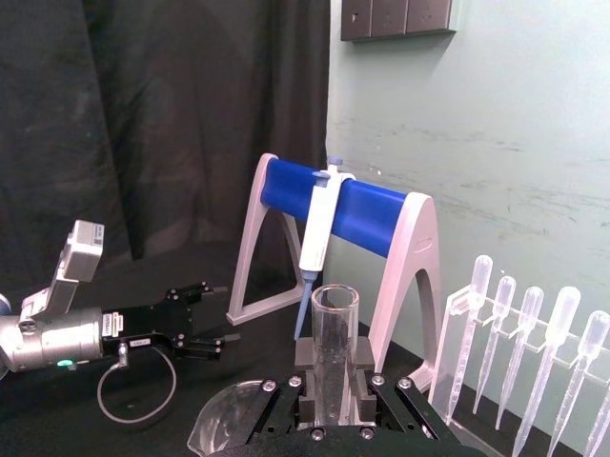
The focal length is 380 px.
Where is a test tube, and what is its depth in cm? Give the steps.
Location: (334, 300)
Edges: (314, 355), (355, 355)
Size in pixels = 355 - 314 = 41 px
Actual size ≈ 1.5 cm
Depth = focal length · actual size / size in pixels = 380 · 1.5 / 41 = 13.9 cm
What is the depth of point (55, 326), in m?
0.382
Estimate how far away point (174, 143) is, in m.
0.816
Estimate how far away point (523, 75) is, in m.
0.623
